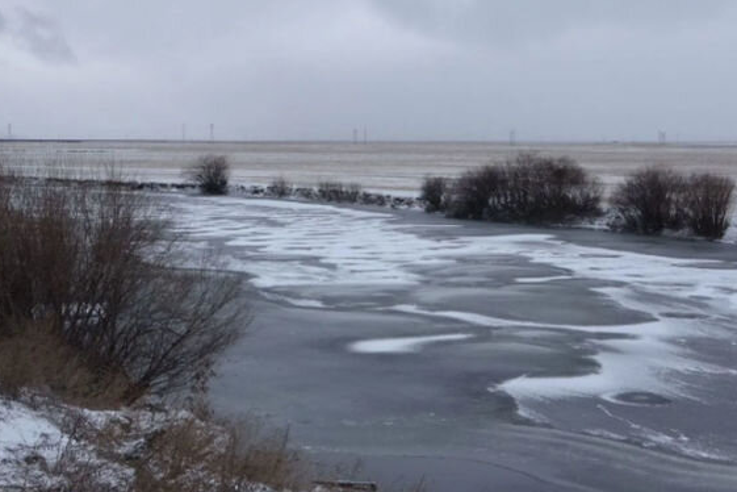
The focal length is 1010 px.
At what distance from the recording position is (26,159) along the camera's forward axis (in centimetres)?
1923

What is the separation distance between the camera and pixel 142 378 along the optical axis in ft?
42.4

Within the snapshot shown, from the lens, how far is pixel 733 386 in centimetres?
1482

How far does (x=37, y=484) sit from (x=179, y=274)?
7.17 m

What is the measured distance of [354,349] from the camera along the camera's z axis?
683 inches

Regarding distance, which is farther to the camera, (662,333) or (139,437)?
(662,333)

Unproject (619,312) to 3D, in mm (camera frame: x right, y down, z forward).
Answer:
(5298, 1401, 21221)

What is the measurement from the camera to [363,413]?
43.8ft

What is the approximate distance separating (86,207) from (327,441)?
460cm

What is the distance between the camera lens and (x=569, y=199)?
161 ft

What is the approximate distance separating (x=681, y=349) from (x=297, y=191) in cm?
4981

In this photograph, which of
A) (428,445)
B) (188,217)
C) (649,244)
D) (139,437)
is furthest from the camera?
(188,217)

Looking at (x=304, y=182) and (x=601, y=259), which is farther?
(x=304, y=182)

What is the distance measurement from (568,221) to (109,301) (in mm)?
37340

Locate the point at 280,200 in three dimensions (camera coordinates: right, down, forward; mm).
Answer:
(-5351, -2757, 61292)

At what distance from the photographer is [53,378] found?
35.6ft

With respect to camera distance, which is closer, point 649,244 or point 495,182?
point 649,244

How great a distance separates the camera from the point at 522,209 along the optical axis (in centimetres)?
5025

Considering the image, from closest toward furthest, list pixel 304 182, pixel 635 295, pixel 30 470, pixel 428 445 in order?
pixel 30 470, pixel 428 445, pixel 635 295, pixel 304 182

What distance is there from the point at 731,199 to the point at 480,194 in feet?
41.7

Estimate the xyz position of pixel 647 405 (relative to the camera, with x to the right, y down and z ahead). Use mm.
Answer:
(3832, 2196, 13837)

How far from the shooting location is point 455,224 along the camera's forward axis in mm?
46951

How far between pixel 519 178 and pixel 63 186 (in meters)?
38.8
